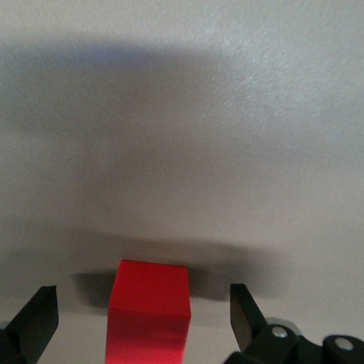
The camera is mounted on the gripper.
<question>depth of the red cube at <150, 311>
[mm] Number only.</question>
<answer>128</answer>
